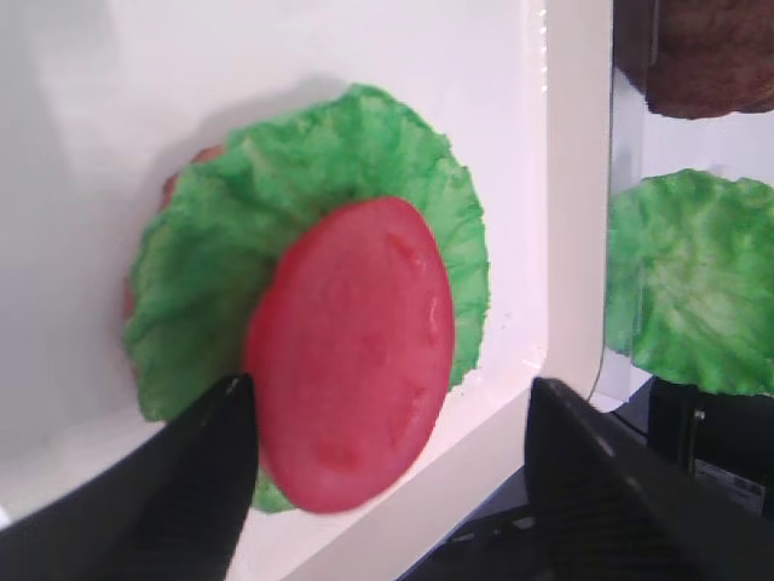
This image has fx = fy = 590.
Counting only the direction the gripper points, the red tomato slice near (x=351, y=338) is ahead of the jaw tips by 1.1 centimetres.
